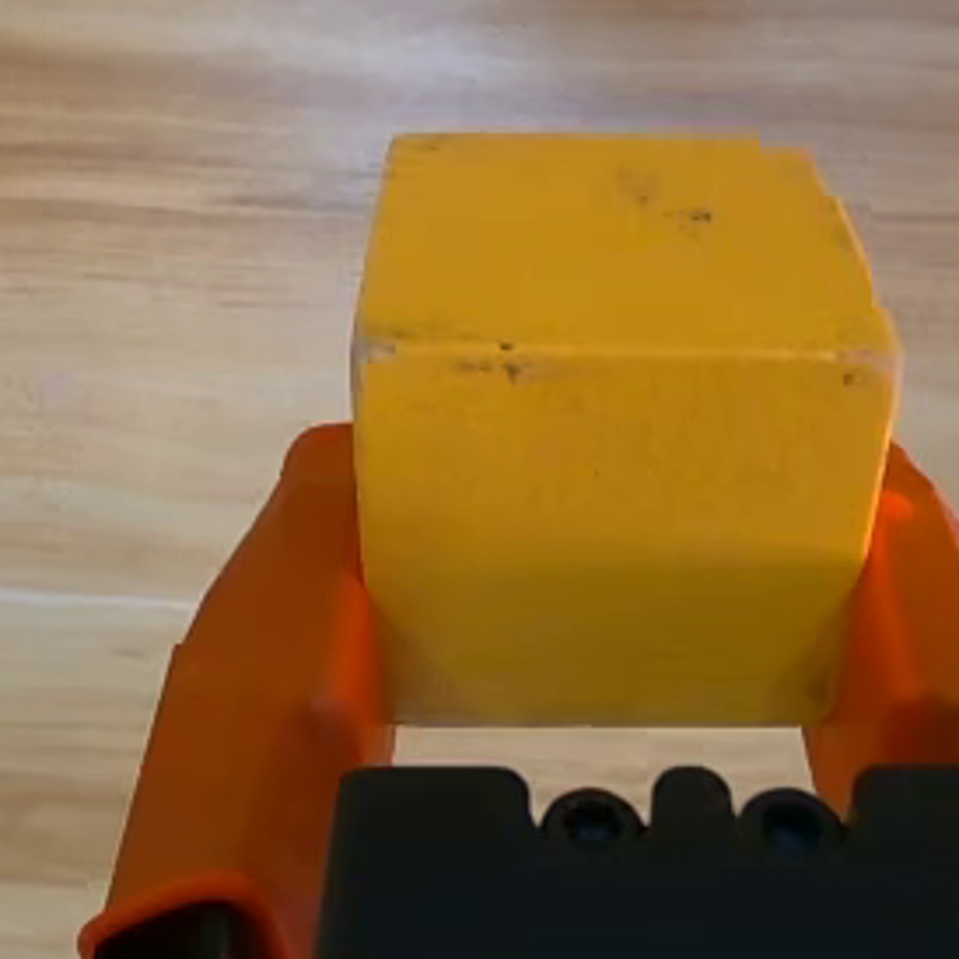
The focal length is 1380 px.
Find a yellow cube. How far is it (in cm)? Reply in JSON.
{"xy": [624, 337], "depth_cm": 10.7}
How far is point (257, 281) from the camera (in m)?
0.275
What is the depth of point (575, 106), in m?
0.256
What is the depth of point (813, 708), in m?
0.126
